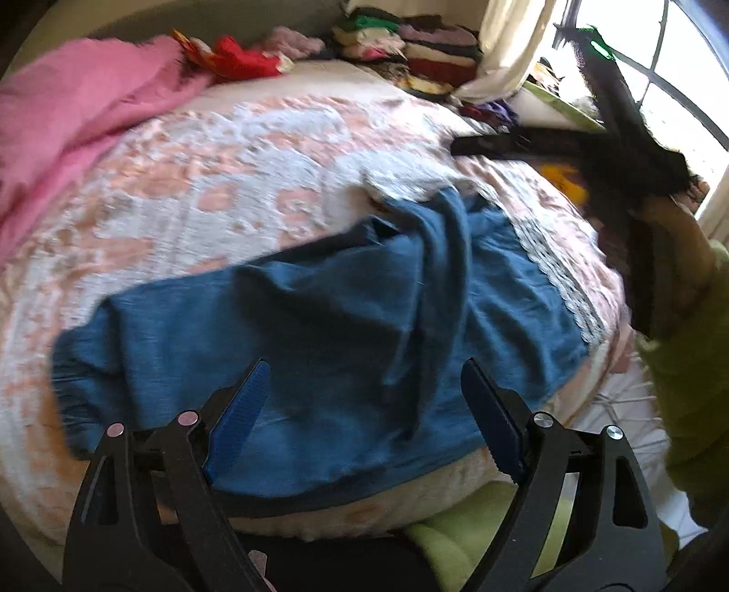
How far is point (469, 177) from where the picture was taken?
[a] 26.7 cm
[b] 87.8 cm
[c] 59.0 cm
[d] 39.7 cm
[d]
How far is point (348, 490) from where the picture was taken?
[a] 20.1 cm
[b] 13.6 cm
[b]
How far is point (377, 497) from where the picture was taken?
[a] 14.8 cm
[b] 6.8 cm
[a]
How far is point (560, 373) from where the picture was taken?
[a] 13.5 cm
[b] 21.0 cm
[b]
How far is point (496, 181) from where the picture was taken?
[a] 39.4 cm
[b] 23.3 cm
[a]
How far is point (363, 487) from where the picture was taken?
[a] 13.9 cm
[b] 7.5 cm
[a]
